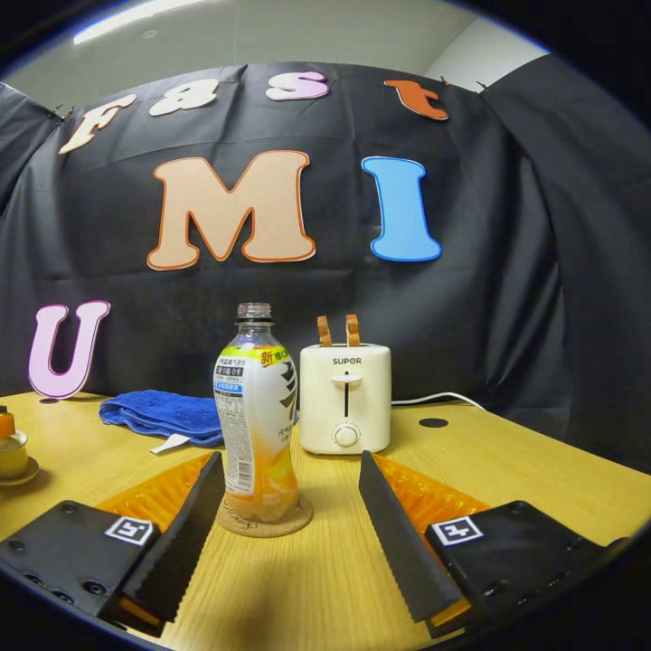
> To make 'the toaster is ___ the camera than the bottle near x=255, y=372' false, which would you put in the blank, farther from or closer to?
closer to
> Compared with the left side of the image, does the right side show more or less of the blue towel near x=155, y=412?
less
